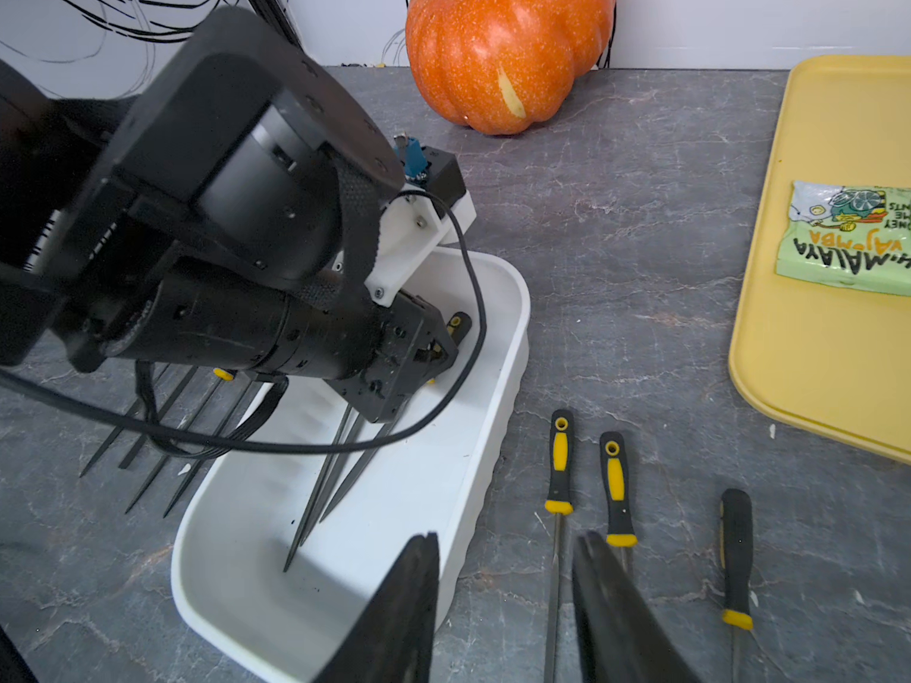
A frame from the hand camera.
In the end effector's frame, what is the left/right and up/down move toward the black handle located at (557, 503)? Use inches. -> Right by 1.2 inches; down by 4.4 inches
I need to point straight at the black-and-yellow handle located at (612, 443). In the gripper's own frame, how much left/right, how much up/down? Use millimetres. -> Right by 67 millimetres; down by 86 millimetres
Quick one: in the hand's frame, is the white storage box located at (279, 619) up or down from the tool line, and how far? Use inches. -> Down by 6.0 inches
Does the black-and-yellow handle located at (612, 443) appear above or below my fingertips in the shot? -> Above
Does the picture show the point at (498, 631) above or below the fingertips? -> Below
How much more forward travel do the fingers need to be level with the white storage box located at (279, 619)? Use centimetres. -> Around 6.8 centimetres
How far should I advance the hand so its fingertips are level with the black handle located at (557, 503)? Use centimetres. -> Around 11.0 centimetres
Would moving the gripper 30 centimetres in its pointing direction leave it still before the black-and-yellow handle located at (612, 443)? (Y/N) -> N
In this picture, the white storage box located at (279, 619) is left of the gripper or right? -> Left
